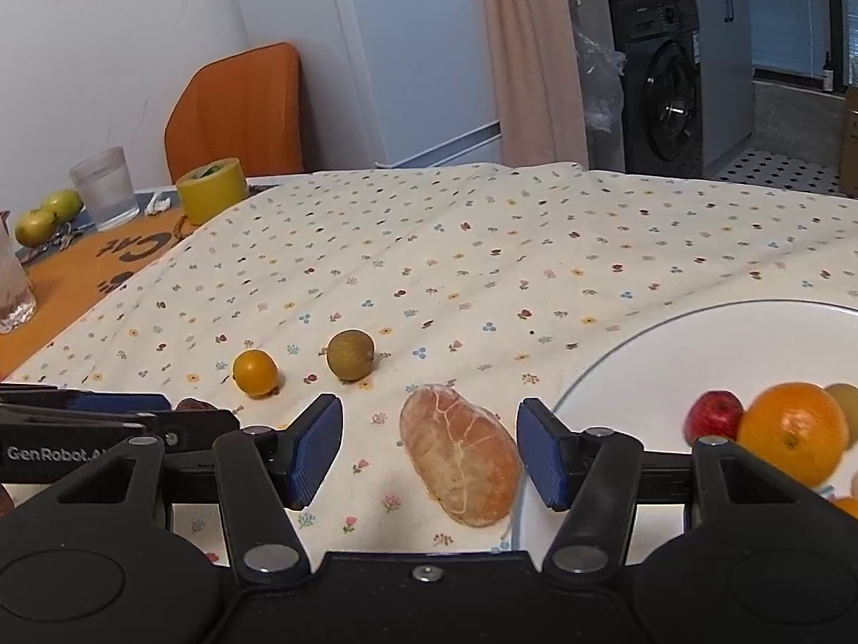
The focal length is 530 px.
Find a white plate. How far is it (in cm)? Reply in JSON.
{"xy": [641, 389], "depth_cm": 19.3}
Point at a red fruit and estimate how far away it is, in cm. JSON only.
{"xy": [715, 415], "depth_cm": 17.6}
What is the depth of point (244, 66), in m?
1.134
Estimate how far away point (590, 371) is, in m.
0.191
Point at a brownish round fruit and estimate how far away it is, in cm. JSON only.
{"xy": [351, 349], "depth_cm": 26.9}
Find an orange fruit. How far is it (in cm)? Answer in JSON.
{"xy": [793, 425], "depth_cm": 14.3}
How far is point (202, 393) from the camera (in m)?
0.284
